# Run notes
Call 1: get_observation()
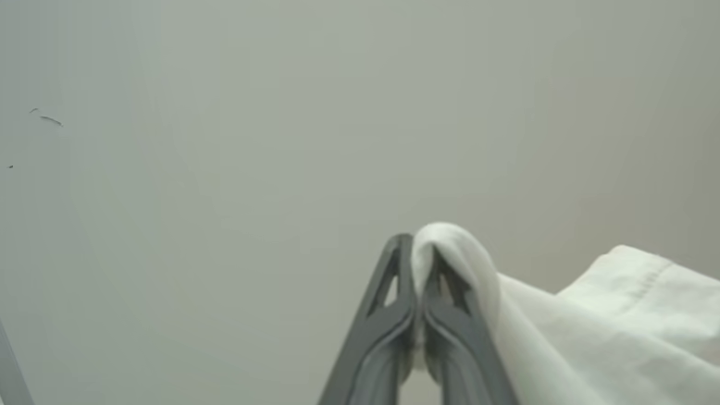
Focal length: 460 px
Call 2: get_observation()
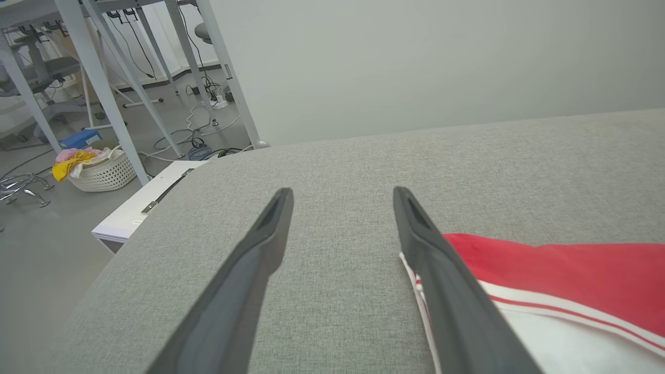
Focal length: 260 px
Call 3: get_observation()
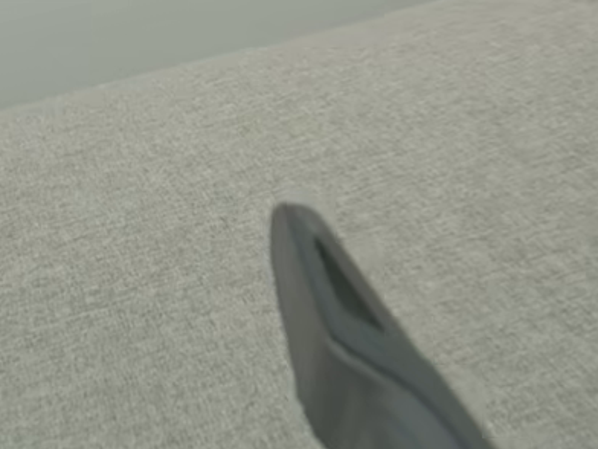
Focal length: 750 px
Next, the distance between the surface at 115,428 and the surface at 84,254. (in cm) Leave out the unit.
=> 6.8
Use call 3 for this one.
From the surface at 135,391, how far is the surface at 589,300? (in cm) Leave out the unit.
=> 11.7
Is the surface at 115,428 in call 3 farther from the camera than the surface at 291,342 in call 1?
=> No.
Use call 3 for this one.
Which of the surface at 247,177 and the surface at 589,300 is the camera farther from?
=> surface at 247,177
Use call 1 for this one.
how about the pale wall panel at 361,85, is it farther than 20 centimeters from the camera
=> Yes.
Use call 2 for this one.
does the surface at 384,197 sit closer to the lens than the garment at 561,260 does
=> No.
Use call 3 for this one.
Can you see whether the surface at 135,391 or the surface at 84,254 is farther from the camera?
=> surface at 84,254
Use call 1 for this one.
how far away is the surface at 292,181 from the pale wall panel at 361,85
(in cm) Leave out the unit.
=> 10.1
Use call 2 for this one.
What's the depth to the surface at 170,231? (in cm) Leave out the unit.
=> 31.9
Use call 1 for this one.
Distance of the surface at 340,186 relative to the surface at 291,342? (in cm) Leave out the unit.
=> 16.1
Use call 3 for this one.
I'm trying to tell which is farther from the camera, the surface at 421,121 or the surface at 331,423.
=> surface at 421,121
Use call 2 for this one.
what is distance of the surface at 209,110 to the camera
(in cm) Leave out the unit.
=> 162.1
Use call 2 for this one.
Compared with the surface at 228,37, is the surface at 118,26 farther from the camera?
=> Yes.
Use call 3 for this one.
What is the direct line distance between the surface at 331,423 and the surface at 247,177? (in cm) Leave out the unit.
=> 17.7
